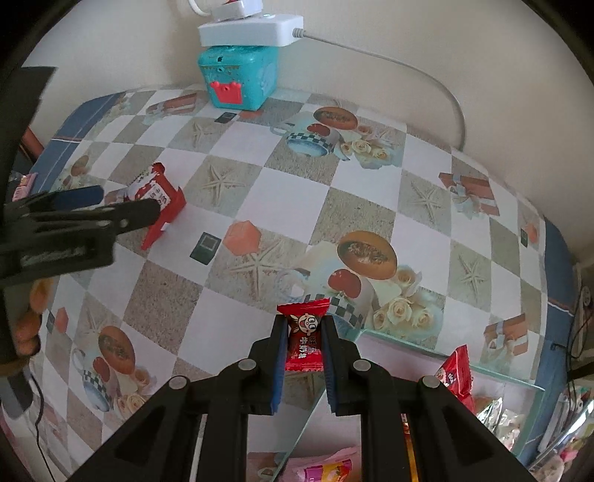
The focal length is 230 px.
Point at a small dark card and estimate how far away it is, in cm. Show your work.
Position in the image: (205, 247)
Edges: (198, 262), (213, 235)
Size in the image = √((213 − 198)² + (262 − 235)²) = 31 px
True size ≈ 2.5 cm
Distance = focal length × true size / size in the image = 230 × 2.5 / 31 = 18.5 cm
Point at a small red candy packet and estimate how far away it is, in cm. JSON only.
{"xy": [303, 336], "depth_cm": 10.7}
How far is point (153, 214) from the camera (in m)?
0.130
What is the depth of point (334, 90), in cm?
23.6
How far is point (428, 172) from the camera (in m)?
0.217
